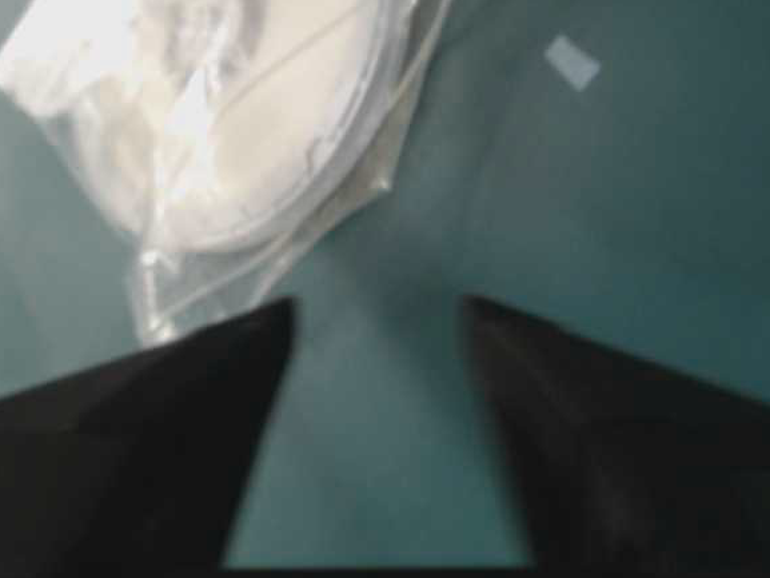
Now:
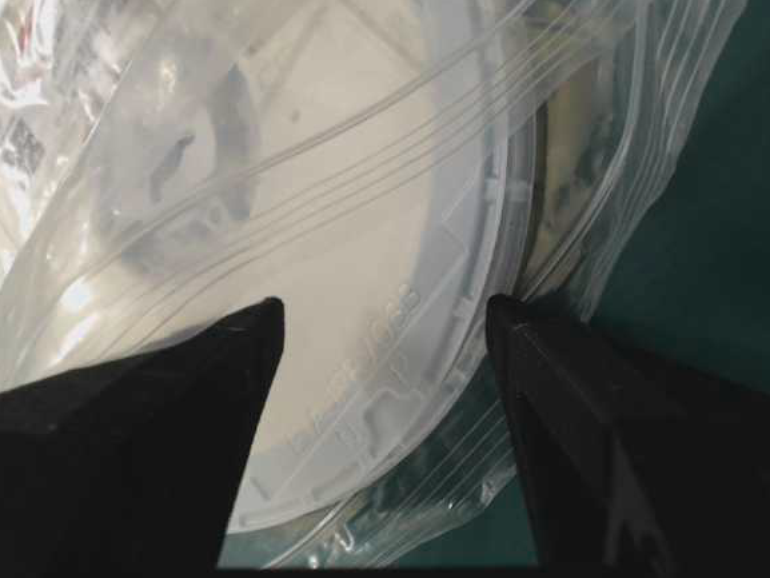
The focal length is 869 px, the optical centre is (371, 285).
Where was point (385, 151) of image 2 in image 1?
[332, 12]
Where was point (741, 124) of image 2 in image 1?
out of view
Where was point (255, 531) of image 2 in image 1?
[239, 254]
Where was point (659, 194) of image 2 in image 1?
[466, 24]
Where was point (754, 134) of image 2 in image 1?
out of view
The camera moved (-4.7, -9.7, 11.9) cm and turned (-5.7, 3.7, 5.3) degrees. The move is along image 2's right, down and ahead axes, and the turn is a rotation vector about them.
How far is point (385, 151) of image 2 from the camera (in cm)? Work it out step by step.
Same point in image 1: (332, 12)
Lens distortion: small
With the camera's turn undone = (332, 12) rotated by (5.7, -3.7, -5.3) degrees = (243, -81)
Disparity in y = -81 − 151 = -232 px
Pixels from centre = -81 − 285 = -366 px
Depth = (focal length × move down − pixels from centre × move ahead) ÷ disparity = (869 × (-9.7) − (-366) × 11.9) ÷ (-232) = (-8429.3 − (-4355.4)) ÷ (-232) = -4073.9 ÷ (-232) = 17.6 cm
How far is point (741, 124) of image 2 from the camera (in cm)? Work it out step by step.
Same point in image 1: out of view, so can't triangulate
Estimated depth ≈ 14.3 cm
